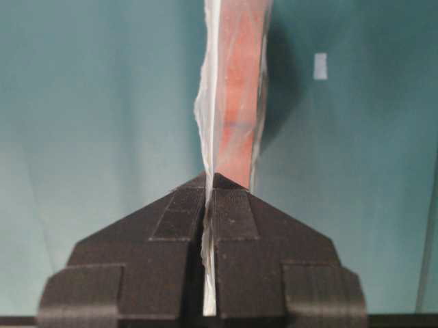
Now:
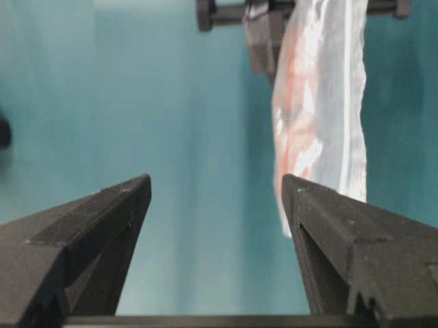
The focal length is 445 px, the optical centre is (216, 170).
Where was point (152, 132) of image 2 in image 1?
[78, 108]
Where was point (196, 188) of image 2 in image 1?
[139, 171]
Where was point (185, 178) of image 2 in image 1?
[125, 160]
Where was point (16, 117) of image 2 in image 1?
out of view
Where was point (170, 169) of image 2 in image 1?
[106, 151]
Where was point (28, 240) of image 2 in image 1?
on the gripper
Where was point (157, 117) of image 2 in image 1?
[80, 90]
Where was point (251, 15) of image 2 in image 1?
out of view
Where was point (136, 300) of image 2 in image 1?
hidden
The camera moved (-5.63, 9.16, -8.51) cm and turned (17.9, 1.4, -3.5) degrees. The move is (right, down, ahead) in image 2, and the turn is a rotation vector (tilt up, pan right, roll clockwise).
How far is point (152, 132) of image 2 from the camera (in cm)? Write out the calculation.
In image 1: (78, 108)
Lens distortion: small
Without the rotation = (78, 108) rotated by (-17.9, -1.4, 3.5) degrees = (65, 239)
Disparity in y = 239 − 132 = 107 px
Pixels from centre = 239 − 170 = 69 px
Depth = (focal length × move down − pixels from centre × move ahead) / disparity = (445 × 9.16 − 69 × (-8.51)) / 107 = (4076.2 − (-587.19)) / 107 = 4663.39 / 107 = 43.6 cm
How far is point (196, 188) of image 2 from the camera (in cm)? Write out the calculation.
In image 1: (139, 171)
Lens distortion: small
Without the rotation = (139, 171) rotated by (-17.9, -1.4, 3.5) degrees = (119, 310)
Disparity in y = 310 − 188 = 122 px
Pixels from centre = 310 − 170 = 140 px
Depth = (focal length × move down − pixels from centre × move ahead) / disparity = (445 × 9.16 − 140 × (-8.51)) / 122 = (4076.2 − (-1191.4)) / 122 = 5267.6 / 122 = 43.2 cm
